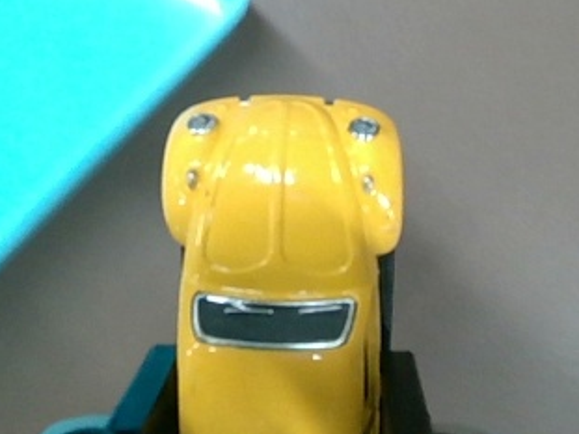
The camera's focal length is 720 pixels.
Input: Need depth of pixel 397,144 from the camera.
[a] 28 cm
[b] 14 cm
Output: b
Input: Need depth of pixel 187,323 from the camera.
[a] 14 cm
[b] 51 cm
[c] 27 cm
Output: a
Input: Need depth of pixel 270,189 from the camera.
[a] 28 cm
[b] 13 cm
Output: b
Input: Need depth of pixel 540,170 from the camera.
[a] 16 cm
[b] 79 cm
[c] 36 cm
[d] 8 cm
Output: c
Input: Need depth of pixel 174,271 from the camera.
[a] 89 cm
[b] 139 cm
[c] 37 cm
[d] 58 cm
Output: c
